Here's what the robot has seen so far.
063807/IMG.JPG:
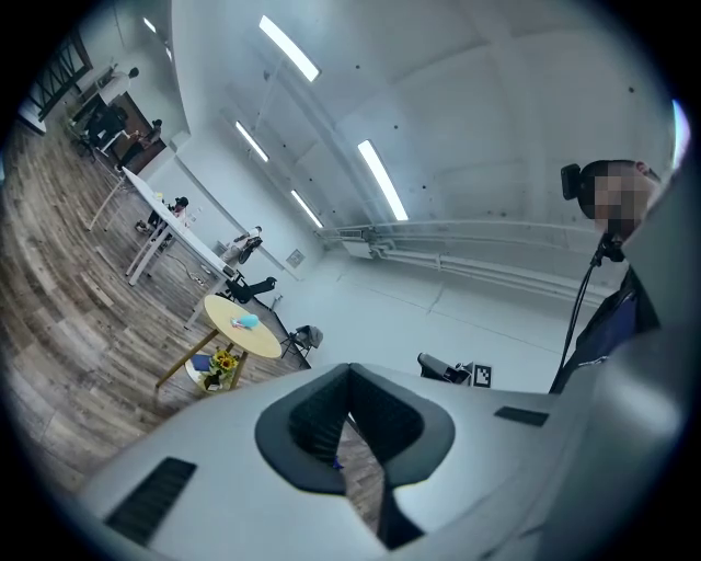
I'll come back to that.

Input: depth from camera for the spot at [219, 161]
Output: Roughly 12.1 ft from the viewpoint.
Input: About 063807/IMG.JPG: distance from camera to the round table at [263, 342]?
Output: The depth is 3.4 ft.
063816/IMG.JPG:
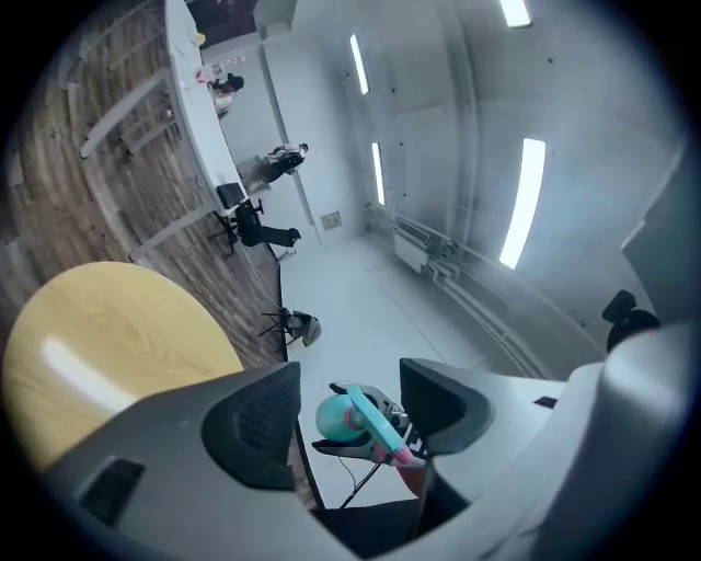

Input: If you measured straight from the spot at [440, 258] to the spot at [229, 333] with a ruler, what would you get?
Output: They're about 11.5 ft apart.
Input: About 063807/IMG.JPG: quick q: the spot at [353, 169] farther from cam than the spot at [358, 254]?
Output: no
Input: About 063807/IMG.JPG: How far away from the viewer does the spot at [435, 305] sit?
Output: Close to 9.2 ft.
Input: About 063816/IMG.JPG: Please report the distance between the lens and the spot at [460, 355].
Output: 7.0 ft from the camera.
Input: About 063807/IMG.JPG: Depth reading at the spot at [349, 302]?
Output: That's 13.3 ft.
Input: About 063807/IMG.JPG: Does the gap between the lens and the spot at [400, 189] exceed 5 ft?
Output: yes
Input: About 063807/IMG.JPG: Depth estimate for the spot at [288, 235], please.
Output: The spot at [288, 235] sits about 18.5 ft away.
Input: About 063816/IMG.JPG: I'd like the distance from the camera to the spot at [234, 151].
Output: 9.4 ft or so.
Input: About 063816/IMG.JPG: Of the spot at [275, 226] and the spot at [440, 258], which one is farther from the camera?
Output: I'd go with the spot at [275, 226].
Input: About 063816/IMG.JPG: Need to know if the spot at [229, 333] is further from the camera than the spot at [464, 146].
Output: no
